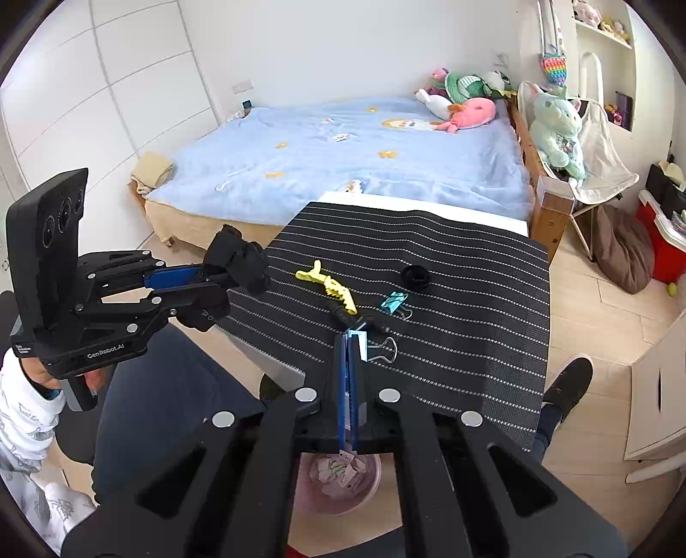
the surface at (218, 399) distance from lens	15.6 in
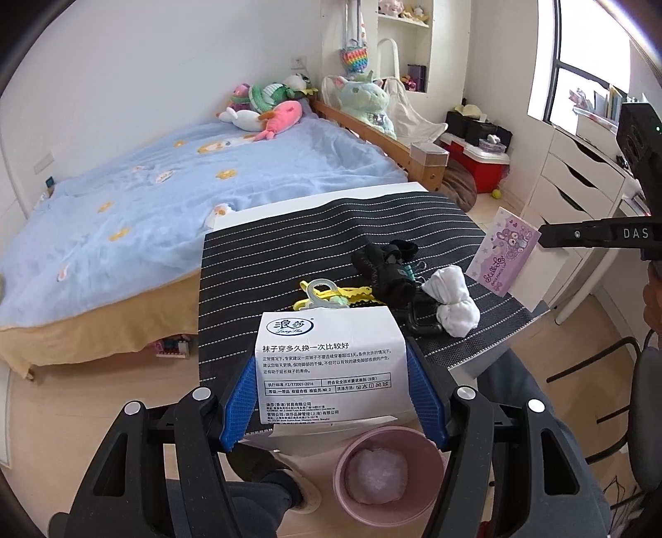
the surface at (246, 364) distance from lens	3.6 in
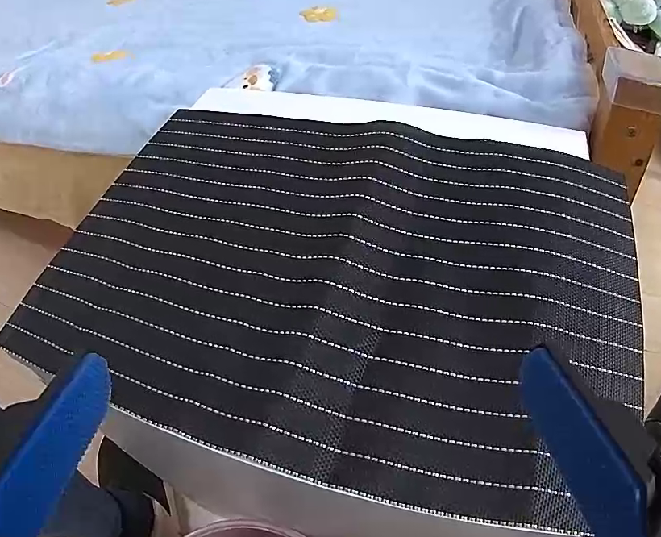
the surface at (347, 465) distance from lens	9.7 in
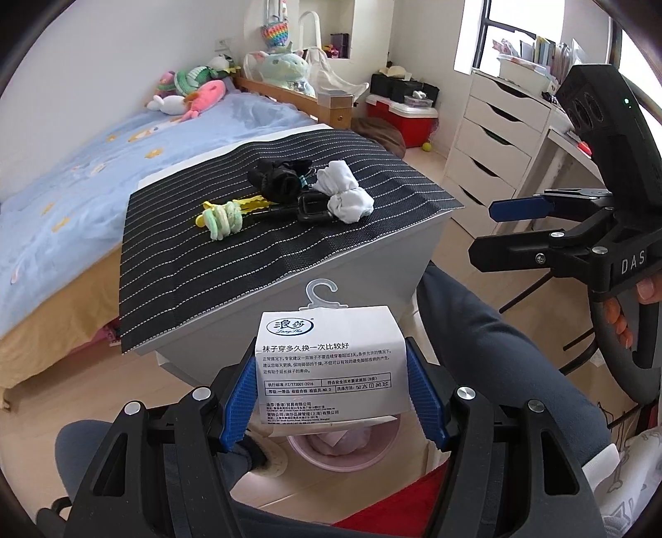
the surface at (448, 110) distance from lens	49.9 in
